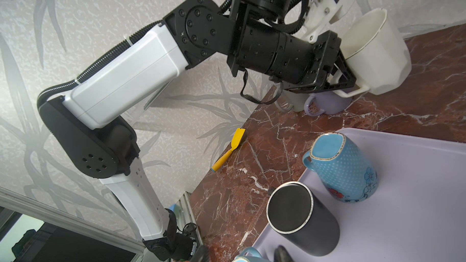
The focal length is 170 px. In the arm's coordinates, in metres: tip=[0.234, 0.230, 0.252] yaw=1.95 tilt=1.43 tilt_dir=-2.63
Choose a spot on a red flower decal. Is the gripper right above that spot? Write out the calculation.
Red flower decal: pixel (334, 192)
Spot straight below the gripper: below the image
Offset right in the image ≈ 0.039 m
Offset up in the image ≈ 0.150 m
Image right, in the arm's axes = (cos(yaw), sin(yaw)) = (cos(1.95), sin(1.95)) = (-0.370, 0.929)
Image up, in the arm's axes = (-sin(yaw), cos(yaw)) = (-0.929, -0.370)
Move = offset right × image right + offset up × image up = 0.039 × (-0.370, 0.929) + 0.150 × (-0.929, -0.370) = (-0.154, -0.019) m
New position = tip + move = (0.234, 0.230) + (-0.154, -0.019) = (0.080, 0.211) m
Length of the move = √((-0.154)² + (-0.019)²) = 0.155 m
Lined up (within 0.02 m)? 0.155 ≥ 0.02, so no
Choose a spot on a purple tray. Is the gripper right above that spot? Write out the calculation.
Purple tray: pixel (411, 254)
Spot straight below the gripper: below the image
Offset right in the image ≈ 0.081 m
Offset up in the image ≈ 0.053 m
Image right, in the arm's axes = (cos(yaw), sin(yaw)) = (cos(1.95), sin(1.95)) = (-0.370, 0.929)
Image up, in the arm's axes = (-sin(yaw), cos(yaw)) = (-0.929, -0.370)
Move = offset right × image right + offset up × image up = 0.081 × (-0.370, 0.929) + 0.053 × (-0.929, -0.370) = (-0.079, 0.056) m
New position = tip + move = (0.234, 0.230) + (-0.079, 0.056) = (0.155, 0.286) m
Length of the move = √((-0.079)² + 0.056²) = 0.097 m
Lined up (within 0.02 m)? 0.097 ≥ 0.02, so no
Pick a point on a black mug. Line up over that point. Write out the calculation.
Black mug: pixel (300, 218)
Spot straight below the gripper: below the image
Offset right in the image ≈ -0.009 m
Offset up in the image ≈ 0.093 m
Image right, in the arm's axes = (cos(yaw), sin(yaw)) = (cos(1.95), sin(1.95)) = (-0.370, 0.929)
Image up, in the arm's axes = (-sin(yaw), cos(yaw)) = (-0.929, -0.370)
Move = offset right × image right + offset up × image up = -0.009 × (-0.370, 0.929) + 0.093 × (-0.929, -0.370) = (-0.083, -0.043) m
New position = tip + move = (0.234, 0.230) + (-0.083, -0.043) = (0.151, 0.187) m
Length of the move = √((-0.083)² + (-0.043)²) = 0.093 m
Lined up before the move (within 0.02 m)? 0.093 ≥ 0.02, so no
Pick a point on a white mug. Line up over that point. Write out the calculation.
White mug: pixel (373, 47)
Spot straight below the gripper: below the image
Offset right in the image ≈ 0.190 m
Offset up in the image ≈ 0.245 m
Image right, in the arm's axes = (cos(yaw), sin(yaw)) = (cos(1.95), sin(1.95)) = (-0.370, 0.929)
Image up, in the arm's axes = (-sin(yaw), cos(yaw)) = (-0.929, -0.370)
Move = offset right × image right + offset up × image up = 0.190 × (-0.370, 0.929) + 0.245 × (-0.929, -0.370) = (-0.298, 0.086) m
New position = tip + move = (0.234, 0.230) + (-0.298, 0.086) = (-0.064, 0.316) m
Length of the move = √((-0.298)² + 0.086²) = 0.310 m
Lined up before the move (within 0.02 m)? 0.310 ≥ 0.02, so no
